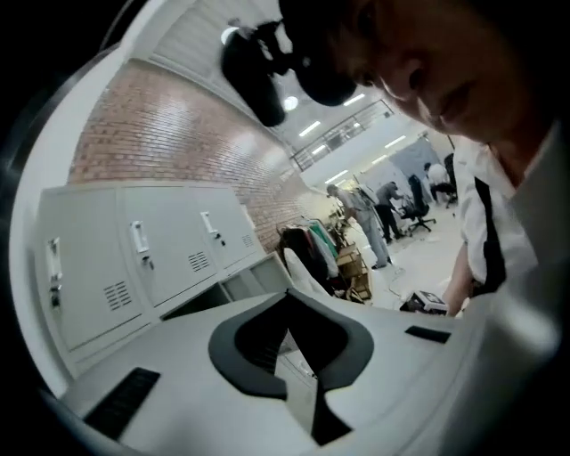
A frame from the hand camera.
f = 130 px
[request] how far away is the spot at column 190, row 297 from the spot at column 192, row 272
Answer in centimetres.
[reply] 8.0 cm
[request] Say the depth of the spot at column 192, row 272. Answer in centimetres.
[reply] 38.4 cm
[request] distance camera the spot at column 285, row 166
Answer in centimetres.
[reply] 231.8 cm
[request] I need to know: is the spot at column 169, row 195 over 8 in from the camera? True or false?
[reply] True
